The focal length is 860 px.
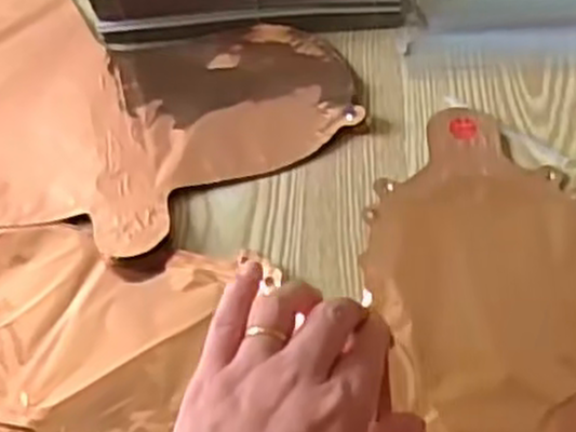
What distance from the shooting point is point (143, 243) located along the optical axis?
454 mm

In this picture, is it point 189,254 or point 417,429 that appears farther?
point 189,254

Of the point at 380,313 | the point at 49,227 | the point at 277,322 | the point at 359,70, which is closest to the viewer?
the point at 277,322

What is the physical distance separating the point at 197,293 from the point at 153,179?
0.254ft

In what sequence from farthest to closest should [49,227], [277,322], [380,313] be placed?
[49,227]
[380,313]
[277,322]

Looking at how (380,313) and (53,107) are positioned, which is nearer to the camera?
(380,313)

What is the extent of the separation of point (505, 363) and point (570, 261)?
0.065 meters

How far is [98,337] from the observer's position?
430 mm

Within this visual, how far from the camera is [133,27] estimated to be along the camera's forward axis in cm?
56.0

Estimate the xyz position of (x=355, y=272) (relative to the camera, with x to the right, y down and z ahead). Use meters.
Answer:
(0.034, 0.028, 0.438)

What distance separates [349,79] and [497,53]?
0.096m

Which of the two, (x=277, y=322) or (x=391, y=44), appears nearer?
(x=277, y=322)

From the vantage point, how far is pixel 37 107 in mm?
531

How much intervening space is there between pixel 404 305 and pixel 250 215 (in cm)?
10.0

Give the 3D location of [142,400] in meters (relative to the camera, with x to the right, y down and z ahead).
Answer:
(-0.068, 0.085, 0.414)

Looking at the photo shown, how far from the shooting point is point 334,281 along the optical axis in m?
0.437

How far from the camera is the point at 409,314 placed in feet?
1.387

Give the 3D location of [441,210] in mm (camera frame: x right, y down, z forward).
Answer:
(82, -3, 459)

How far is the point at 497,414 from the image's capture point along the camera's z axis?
0.389 meters

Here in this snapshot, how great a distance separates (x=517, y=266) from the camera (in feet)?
1.424

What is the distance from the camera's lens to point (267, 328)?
366mm

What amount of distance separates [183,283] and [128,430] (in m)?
0.078

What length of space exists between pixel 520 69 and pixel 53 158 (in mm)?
284
